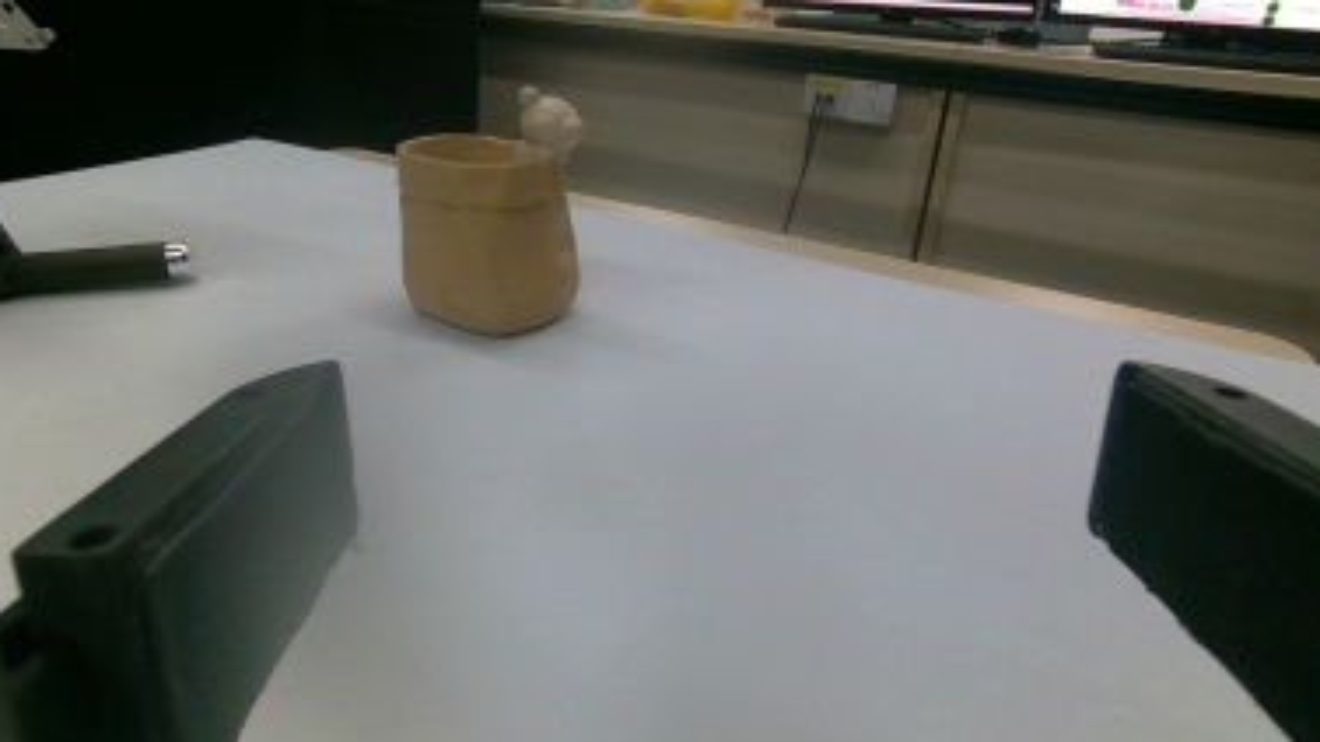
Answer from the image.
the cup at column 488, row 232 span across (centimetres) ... 7.6
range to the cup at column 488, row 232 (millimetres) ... 327
